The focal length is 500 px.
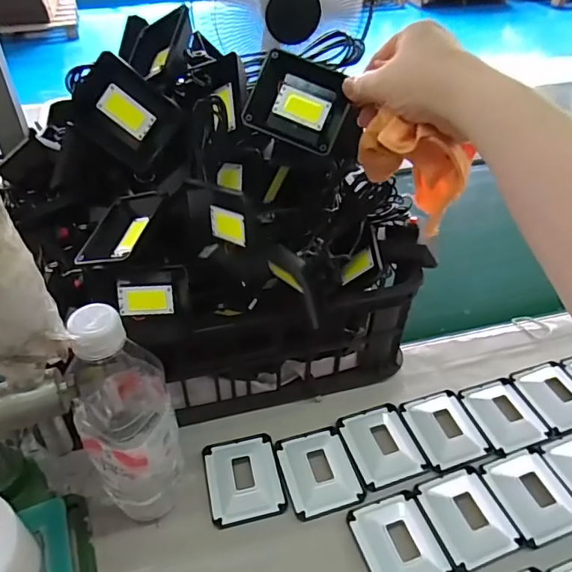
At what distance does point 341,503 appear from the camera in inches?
17.77

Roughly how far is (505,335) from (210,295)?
37.2 cm

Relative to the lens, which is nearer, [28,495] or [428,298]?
[28,495]

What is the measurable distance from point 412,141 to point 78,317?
0.814ft

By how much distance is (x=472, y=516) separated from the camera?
433mm

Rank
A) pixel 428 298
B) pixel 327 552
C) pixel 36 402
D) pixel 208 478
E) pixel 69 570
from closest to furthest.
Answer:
pixel 36 402
pixel 69 570
pixel 327 552
pixel 208 478
pixel 428 298

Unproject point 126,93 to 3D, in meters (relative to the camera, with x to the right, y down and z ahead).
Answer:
(-0.133, -0.160, 0.415)

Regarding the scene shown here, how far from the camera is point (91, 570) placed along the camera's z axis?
1.320 feet

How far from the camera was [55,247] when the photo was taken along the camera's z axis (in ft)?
1.654

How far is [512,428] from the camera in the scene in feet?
1.654

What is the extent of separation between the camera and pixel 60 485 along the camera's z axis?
1.536 ft

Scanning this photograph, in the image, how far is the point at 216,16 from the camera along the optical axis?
1.127 metres

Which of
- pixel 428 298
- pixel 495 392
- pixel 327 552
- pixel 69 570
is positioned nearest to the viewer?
pixel 69 570

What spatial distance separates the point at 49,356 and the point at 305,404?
320mm

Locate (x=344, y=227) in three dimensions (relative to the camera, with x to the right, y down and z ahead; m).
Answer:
(0.052, -0.052, 0.443)

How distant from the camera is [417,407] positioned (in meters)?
0.531

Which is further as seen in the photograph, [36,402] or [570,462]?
[570,462]

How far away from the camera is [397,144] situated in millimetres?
343

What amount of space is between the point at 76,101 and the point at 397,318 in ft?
1.181

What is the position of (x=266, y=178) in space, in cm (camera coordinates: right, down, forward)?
(-1.7, -9.4, 43.6)

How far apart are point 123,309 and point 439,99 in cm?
28.6

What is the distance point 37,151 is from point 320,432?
1.348 ft

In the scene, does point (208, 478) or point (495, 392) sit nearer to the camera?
point (208, 478)
